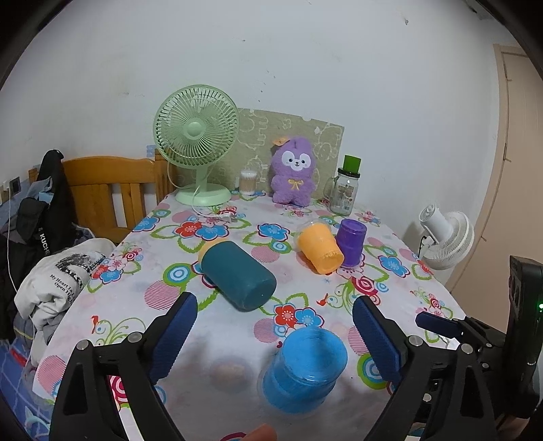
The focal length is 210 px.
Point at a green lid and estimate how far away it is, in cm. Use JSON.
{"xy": [351, 163], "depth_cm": 56.1}
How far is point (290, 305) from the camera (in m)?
0.284
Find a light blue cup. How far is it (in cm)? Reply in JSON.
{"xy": [302, 374], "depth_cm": 12.2}
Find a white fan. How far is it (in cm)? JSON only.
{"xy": [449, 241], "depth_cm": 63.0}
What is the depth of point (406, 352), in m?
0.063
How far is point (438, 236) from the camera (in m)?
0.669
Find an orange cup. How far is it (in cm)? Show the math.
Position in the image: (315, 241)
Endpoints: (305, 225), (338, 267)
Span in the image = √((338 - 305)² + (267 - 225)²) = 53 px
Real span ≈ 9.6 cm
Distance from the camera = focal length · real span / span in the image = 210 · 9.6 / 53 = 38.0 cm
